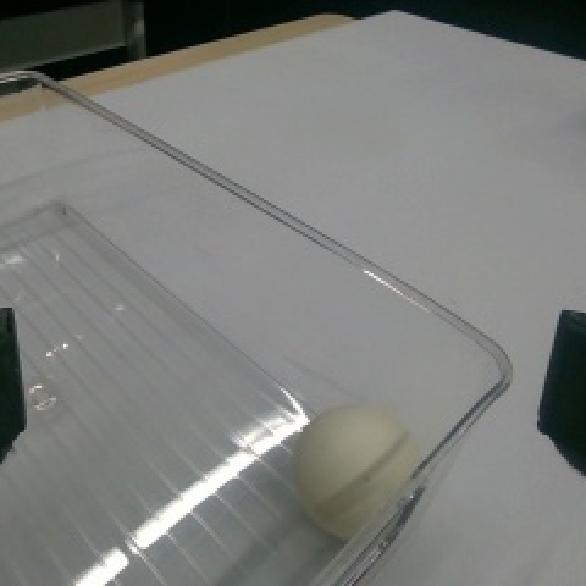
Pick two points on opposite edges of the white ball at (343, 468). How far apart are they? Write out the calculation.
Real size ≈ 3.8 cm
Opposite edges: (304, 508), (394, 418)
Size in pixels = sqrt((394 - 304)^2 + (508 - 418)^2) = 127 px
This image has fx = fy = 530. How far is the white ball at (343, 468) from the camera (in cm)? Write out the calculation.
Distance from the camera = focal length * real size / size in pixels = 530 * 3.8 / 127 = 15.9 cm
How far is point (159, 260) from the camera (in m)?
0.287
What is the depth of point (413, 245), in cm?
30.5
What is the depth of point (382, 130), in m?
0.414
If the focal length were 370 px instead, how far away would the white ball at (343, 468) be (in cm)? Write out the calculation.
Distance from the camera = focal length * real size / size in pixels = 370 * 3.8 / 127 = 11.1 cm
